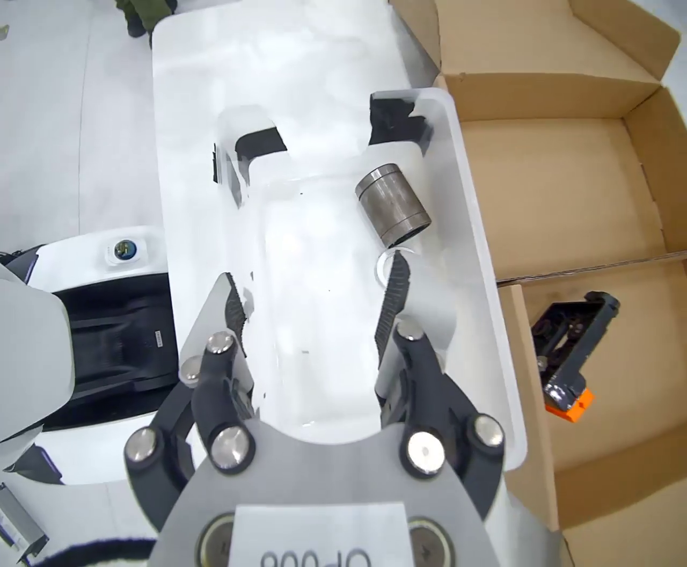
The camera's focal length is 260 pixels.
[request] At what distance from the camera does point (364, 236) appear (centimetres)?
[reply] 28.7 cm.
[request] Please tell me the depth of the metal cylinder seen at (393, 203) as seen from the camera. Give it in centimetres.
[reply] 24.1 cm.
[request] Is it the case that point (70, 116) lies farther from the camera than the cardboard box seen at (563, 177)? Yes or no?
[reply] Yes.
[request] distance the metal cylinder seen at (393, 203) and the cardboard box seen at (563, 177)
Give it in centimetres.
[reply] 24.2 cm.
[request] How much further from the camera does point (141, 325) appear to be than point (327, 246) (centimetres)?
[reply] 34.1 cm.
[request] What's the camera's distance to point (453, 540) (centimetres)?
[reply] 4.4 cm.
[request] How much is the distance from point (70, 116) to point (123, 532) (centimetres)?
[reply] 166.6 cm.
[request] Can you tell how far point (123, 532) is from the camera (centimetres)?
[reply] 75.7 cm.
